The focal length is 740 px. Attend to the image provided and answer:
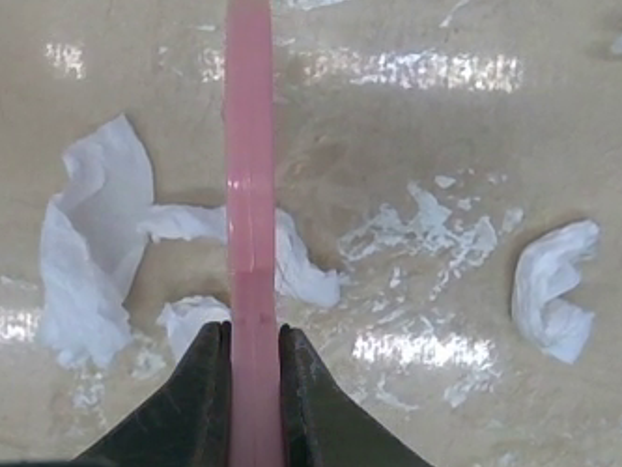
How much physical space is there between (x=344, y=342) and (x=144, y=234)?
100 mm

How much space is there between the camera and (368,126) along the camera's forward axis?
312 millimetres

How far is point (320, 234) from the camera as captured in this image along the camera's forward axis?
0.320 m

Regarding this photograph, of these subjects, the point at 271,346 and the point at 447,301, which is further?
the point at 447,301

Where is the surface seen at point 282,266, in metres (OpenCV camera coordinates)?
(-0.012, 0.014, 0.309)

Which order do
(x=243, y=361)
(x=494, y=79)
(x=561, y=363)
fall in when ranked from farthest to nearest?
(x=561, y=363)
(x=494, y=79)
(x=243, y=361)

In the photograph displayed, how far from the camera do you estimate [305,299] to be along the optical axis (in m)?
0.315

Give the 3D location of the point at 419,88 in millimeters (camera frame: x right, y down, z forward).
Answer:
(44, -60, 309)

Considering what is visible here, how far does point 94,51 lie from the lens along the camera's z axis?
30.9cm

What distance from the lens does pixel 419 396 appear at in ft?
1.090

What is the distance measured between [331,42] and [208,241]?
9.9 cm

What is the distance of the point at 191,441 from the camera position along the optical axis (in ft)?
0.284

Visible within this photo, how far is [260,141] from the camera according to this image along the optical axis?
0.472 feet

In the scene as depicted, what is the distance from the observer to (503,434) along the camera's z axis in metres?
0.335

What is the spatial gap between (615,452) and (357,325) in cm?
13.0

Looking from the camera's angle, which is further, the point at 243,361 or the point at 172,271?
the point at 172,271

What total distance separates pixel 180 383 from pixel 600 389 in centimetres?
27.0

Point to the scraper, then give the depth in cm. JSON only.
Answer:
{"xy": [249, 131], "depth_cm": 14.4}
